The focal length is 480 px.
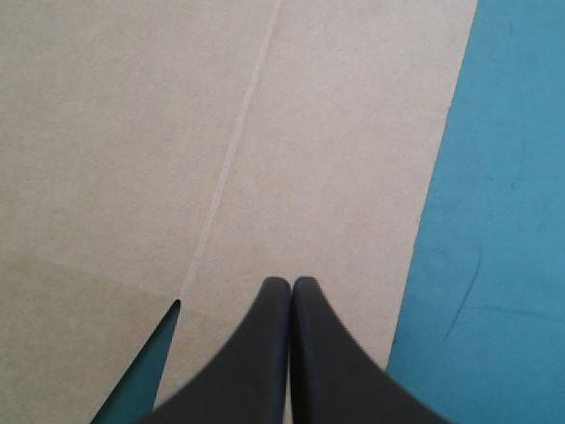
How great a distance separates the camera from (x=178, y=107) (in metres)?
0.243

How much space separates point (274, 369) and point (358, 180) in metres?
0.164

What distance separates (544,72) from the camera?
23.8 centimetres

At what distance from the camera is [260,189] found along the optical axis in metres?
0.236

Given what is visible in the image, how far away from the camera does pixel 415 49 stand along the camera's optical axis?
0.795ft

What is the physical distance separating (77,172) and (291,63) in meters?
0.121

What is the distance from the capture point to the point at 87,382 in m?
0.225

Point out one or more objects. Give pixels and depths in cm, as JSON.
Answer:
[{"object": "board", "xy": [121, 122], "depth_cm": 24.3}]

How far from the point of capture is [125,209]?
0.777ft

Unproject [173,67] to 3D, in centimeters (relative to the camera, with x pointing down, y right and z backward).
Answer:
(-7.5, -5.6, -24.5)

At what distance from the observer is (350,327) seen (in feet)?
0.742

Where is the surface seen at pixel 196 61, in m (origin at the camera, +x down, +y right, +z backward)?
(-0.078, -0.044, -0.245)

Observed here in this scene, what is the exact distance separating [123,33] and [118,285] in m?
0.129

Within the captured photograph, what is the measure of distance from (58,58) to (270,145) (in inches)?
4.73

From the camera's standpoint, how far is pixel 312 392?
0.074 m
